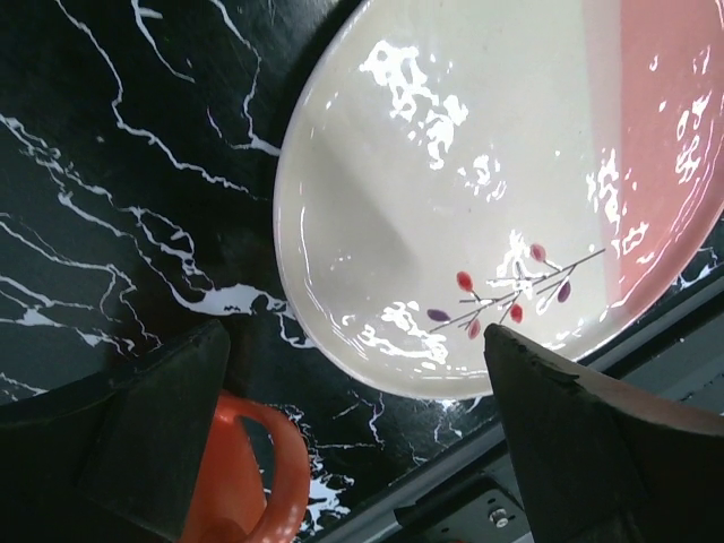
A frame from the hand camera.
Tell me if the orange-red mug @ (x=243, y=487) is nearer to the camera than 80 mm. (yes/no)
No.

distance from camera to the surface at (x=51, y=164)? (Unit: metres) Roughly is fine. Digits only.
0.14

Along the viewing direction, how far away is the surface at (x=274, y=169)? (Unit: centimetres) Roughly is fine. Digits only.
16

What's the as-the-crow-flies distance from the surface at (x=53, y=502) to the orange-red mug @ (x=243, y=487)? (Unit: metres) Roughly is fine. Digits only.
0.10

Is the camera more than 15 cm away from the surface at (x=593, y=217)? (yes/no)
Yes.

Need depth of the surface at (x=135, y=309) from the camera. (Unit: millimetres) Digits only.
173

